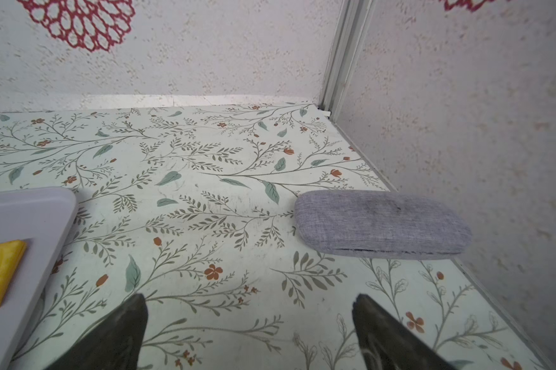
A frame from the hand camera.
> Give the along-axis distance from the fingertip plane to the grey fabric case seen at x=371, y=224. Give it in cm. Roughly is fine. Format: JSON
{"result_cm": 9}
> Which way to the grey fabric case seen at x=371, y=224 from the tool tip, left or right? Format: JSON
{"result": "right"}
